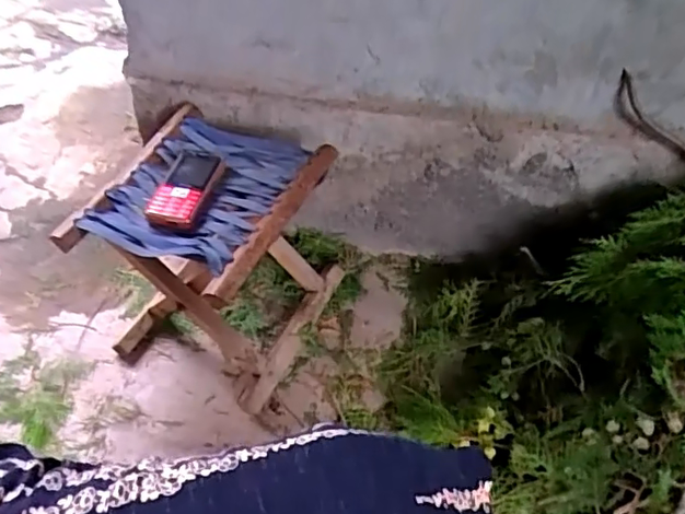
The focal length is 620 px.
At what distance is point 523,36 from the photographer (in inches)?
29.58

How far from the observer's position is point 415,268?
0.964 m

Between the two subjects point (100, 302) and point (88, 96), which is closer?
point (100, 302)

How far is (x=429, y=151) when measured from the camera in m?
0.840

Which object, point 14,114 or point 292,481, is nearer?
point 292,481

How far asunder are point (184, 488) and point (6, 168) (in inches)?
38.63

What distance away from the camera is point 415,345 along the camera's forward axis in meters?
0.862

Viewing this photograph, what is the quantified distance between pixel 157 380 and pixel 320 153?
1.226ft

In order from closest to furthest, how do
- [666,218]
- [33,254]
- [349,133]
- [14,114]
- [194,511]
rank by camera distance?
[194,511] < [666,218] < [349,133] < [33,254] < [14,114]

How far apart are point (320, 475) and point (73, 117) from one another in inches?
42.76

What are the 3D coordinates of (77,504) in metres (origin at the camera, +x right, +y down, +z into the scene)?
(-0.125, 0.117, 0.291)

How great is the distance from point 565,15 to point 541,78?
0.074 metres

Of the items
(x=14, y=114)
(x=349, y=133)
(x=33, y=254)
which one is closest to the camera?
(x=349, y=133)

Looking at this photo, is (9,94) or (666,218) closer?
(666,218)

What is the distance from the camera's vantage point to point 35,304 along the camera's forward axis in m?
0.903

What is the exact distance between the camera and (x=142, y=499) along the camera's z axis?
29.0 centimetres

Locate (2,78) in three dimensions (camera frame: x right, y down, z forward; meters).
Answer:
(-0.706, -0.372, 1.279)

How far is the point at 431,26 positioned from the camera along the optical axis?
2.445 feet

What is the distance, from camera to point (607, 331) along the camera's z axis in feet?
2.360

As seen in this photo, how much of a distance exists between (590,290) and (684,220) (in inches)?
5.34

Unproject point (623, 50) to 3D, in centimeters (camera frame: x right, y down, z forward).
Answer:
(33.1, -24.3, 72.6)

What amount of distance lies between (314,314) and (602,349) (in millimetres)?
374

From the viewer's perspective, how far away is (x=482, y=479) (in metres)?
0.303
